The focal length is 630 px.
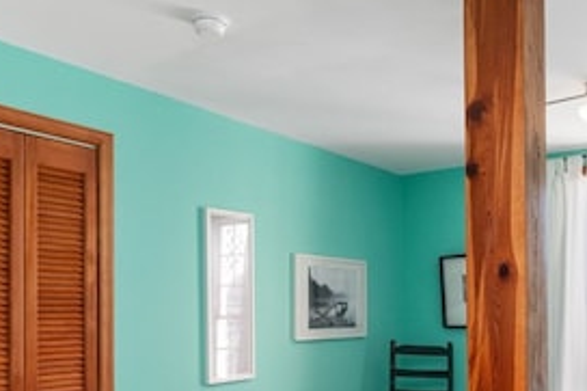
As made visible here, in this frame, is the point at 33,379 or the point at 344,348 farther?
the point at 344,348

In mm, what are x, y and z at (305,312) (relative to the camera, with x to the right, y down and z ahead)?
(85, 740, 3905)

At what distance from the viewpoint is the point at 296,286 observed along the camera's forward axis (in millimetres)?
3868

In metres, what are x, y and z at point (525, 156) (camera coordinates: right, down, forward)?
(0.63, -0.10, 1.67)

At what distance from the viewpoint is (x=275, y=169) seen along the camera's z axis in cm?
386

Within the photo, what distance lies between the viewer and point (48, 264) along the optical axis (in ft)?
9.18

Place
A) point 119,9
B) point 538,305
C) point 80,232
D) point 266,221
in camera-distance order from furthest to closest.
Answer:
point 266,221 > point 80,232 > point 119,9 > point 538,305

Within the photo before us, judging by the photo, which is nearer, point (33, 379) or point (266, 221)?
point (33, 379)

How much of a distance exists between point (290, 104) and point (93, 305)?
139cm

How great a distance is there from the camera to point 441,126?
365 cm

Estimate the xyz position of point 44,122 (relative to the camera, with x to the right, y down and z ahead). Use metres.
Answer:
(-1.00, -0.27, 2.86)

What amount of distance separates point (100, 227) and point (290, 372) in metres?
1.47

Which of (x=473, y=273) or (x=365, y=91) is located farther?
(x=365, y=91)

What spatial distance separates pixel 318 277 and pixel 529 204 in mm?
2468

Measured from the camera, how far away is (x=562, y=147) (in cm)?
397

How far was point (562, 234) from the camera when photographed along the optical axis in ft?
12.5

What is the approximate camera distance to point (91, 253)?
2.92 meters

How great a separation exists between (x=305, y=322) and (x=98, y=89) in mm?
1754

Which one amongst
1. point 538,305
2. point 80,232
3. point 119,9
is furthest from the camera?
point 80,232

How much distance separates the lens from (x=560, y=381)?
365 centimetres

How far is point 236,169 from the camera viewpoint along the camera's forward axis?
3632 millimetres

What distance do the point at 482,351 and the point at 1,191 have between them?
201 cm

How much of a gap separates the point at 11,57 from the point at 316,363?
2.32m
